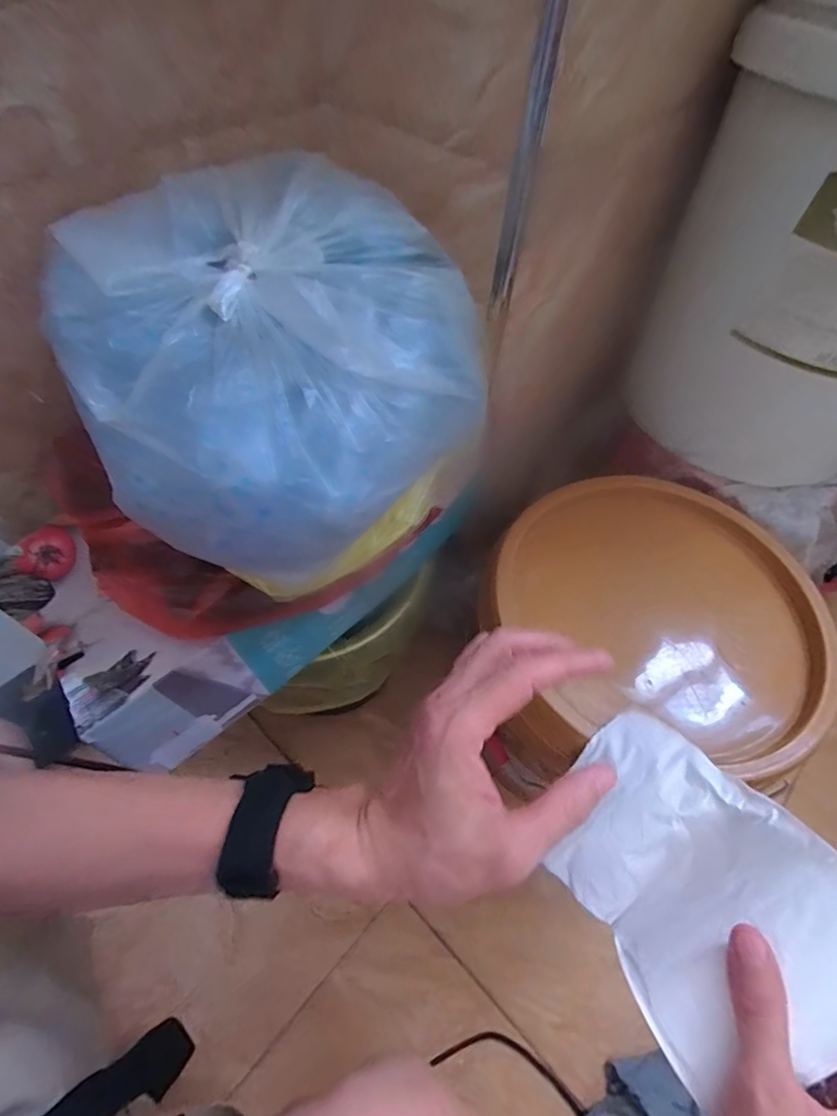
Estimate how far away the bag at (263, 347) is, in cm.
29.6
